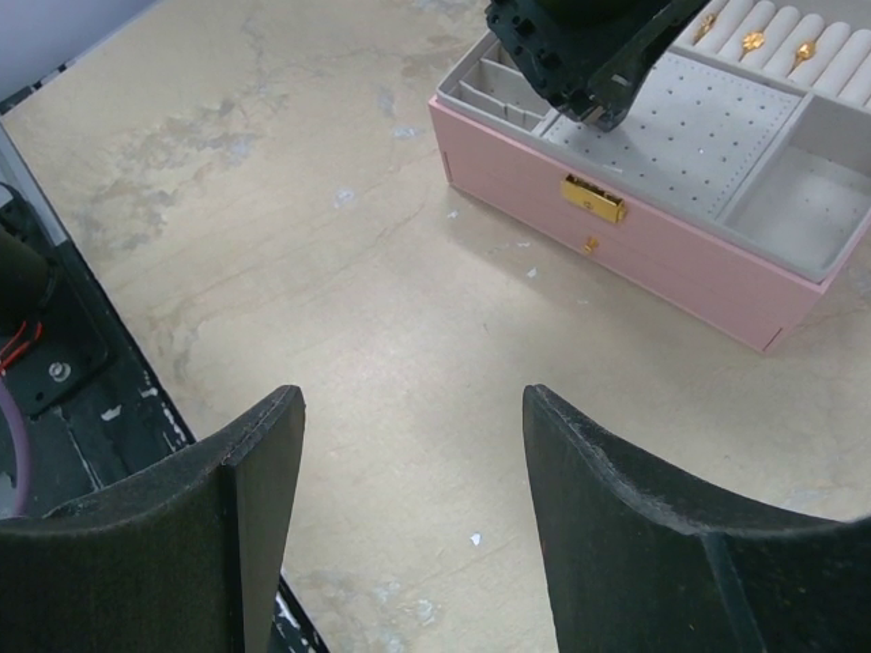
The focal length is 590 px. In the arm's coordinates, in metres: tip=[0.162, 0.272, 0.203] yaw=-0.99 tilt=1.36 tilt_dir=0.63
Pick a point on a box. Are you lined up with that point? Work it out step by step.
Box: at (717, 200)
Where the gripper would land, going straight down: (491, 519)
Offset right in the image ≈ 0.126 m
Offset up in the image ≈ 0.133 m
Image right, in the arm's axes = (cos(yaw), sin(yaw)) = (cos(-0.99), sin(-0.99)) = (0.549, -0.836)
Image up, in the arm's axes = (-sin(yaw), cos(yaw)) = (0.836, 0.549)
Move = offset right × image right + offset up × image up = 0.126 × (0.549, -0.836) + 0.133 × (0.836, 0.549) = (0.180, -0.032) m
New position = tip + move = (0.162, 0.272) + (0.180, -0.032) = (0.342, 0.240) m
Distance to move = √(0.180² + (-0.032)²) = 0.183 m
Lined up (within 0.02 m)? 0.183 ≥ 0.02, so no
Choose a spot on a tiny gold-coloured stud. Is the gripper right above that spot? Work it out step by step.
Tiny gold-coloured stud: at (753, 41)
Where the gripper would land, going straight down: (491, 519)
Offset right in the image ≈ 0.167 m
Offset up in the image ≈ 0.241 m
Image right, in the arm's axes = (cos(yaw), sin(yaw)) = (cos(-0.99), sin(-0.99)) = (0.549, -0.836)
Image up, in the arm's axes = (-sin(yaw), cos(yaw)) = (0.836, 0.549)
Move = offset right × image right + offset up × image up = 0.167 × (0.549, -0.836) + 0.241 × (0.836, 0.549) = (0.293, -0.007) m
New position = tip + move = (0.162, 0.272) + (0.293, -0.007) = (0.455, 0.265) m
Distance to move = √(0.293² + (-0.007)²) = 0.293 m
Lined up (within 0.02 m)? 0.293 ≥ 0.02, so no
